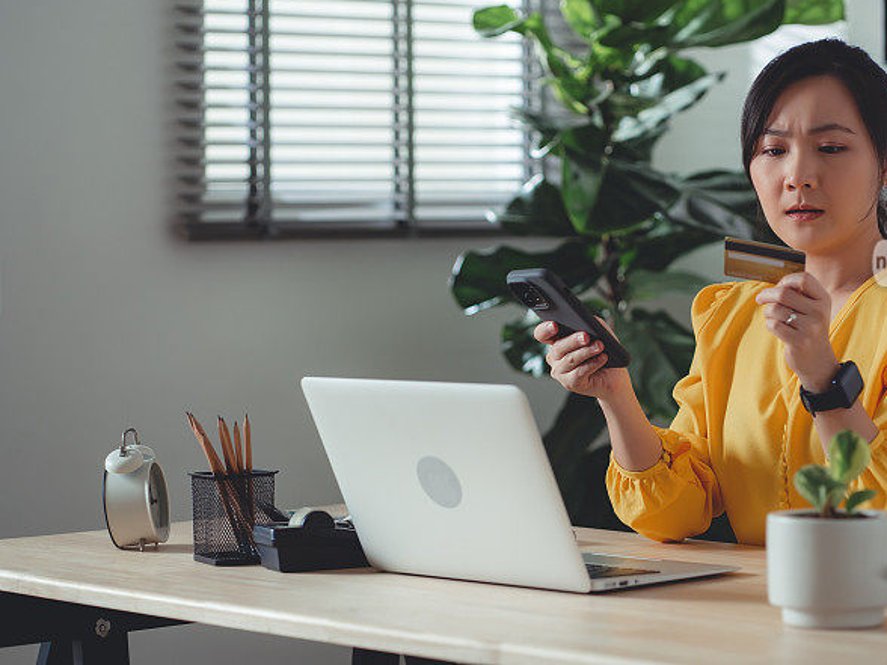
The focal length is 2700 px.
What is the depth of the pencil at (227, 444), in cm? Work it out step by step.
Edges: (223, 418), (231, 472)
Physical span parallel to the image plane ≈ 4.6 cm
Span in the image = sqrt((231 - 223)^2 + (472 - 418)^2) = 55 px
Distance = focal length * physical span / span in the image = 2700 * 4.6 / 55 = 225.8 cm
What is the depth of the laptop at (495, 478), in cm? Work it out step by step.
Edges: (302, 380), (732, 571)
Physical span parallel to the image plane ≈ 35.3 cm
Span in the image = sqrt((732 - 302)^2 + (571 - 380)^2) = 471 px
Distance = focal length * physical span / span in the image = 2700 * 35.3 / 471 = 202.4 cm
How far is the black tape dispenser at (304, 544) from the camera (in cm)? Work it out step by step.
Edges: (253, 543), (358, 536)
Physical span parallel to the image plane ≈ 8.2 cm
Span in the image = sqrt((358 - 253)^2 + (543 - 536)^2) = 105 px
Distance = focal length * physical span / span in the image = 2700 * 8.2 / 105 = 210.9 cm
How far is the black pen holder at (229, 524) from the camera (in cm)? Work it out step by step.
Edges: (234, 474), (234, 565)
Physical span parallel to the image plane ≈ 7.5 cm
Span in the image = 565 - 474 = 91 px
Distance = focal length * physical span / span in the image = 2700 * 7.5 / 91 = 222.5 cm
